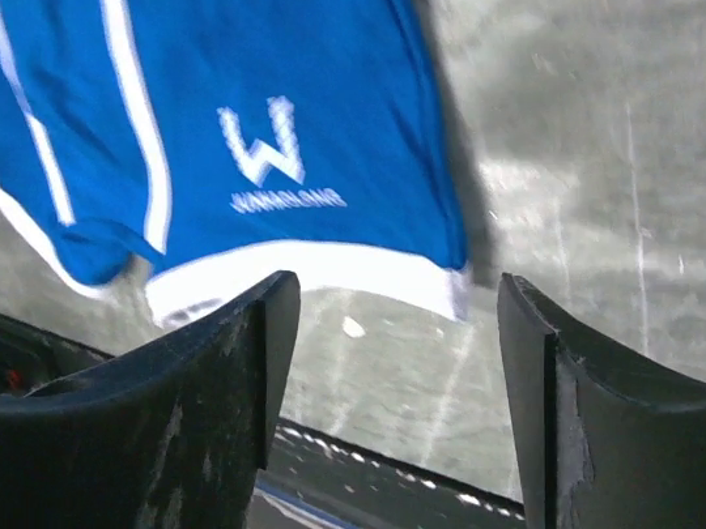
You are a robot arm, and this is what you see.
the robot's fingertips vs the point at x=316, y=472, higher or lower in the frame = higher
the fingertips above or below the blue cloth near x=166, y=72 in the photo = below
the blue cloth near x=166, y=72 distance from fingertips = 13.1 centimeters
